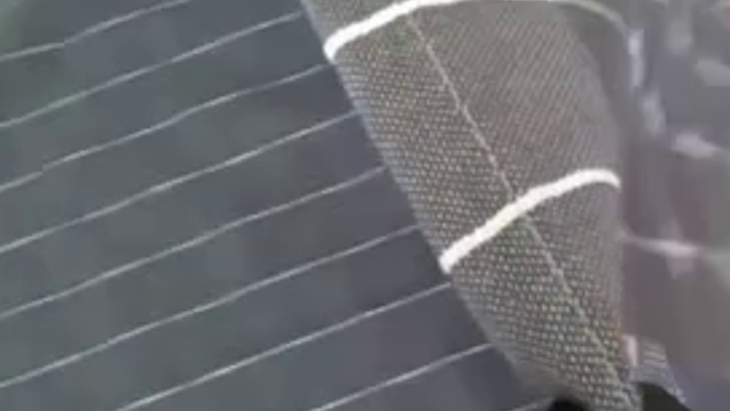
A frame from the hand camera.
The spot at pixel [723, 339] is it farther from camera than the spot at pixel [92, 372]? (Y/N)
N
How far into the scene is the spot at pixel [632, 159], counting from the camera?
355 mm
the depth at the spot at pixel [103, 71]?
454 mm
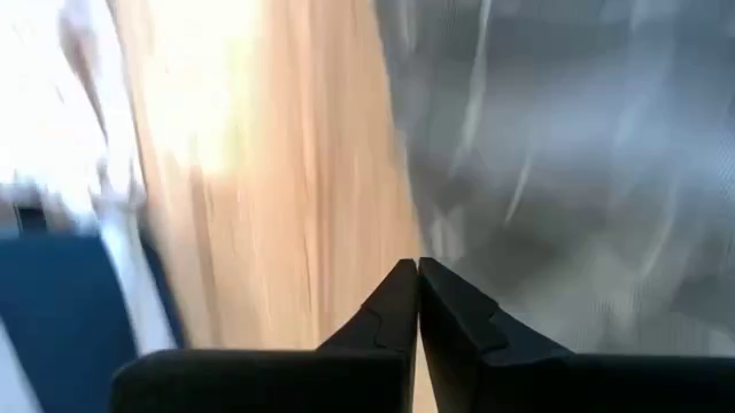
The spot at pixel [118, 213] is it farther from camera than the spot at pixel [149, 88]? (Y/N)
Y
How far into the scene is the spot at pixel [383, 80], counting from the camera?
149 mm
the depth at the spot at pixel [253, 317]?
237 mm
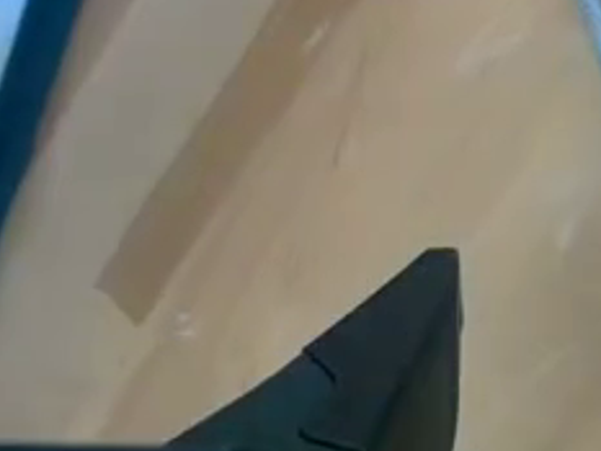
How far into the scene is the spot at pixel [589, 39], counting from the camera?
129 mm
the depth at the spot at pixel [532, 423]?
140 mm
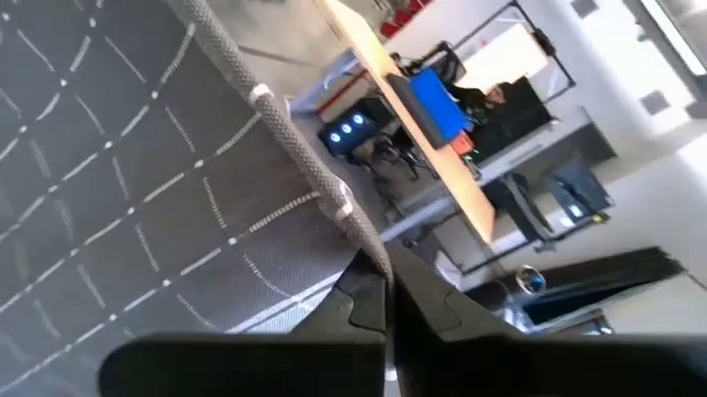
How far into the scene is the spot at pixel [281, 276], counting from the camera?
123 mm
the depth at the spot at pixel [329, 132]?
2947 mm
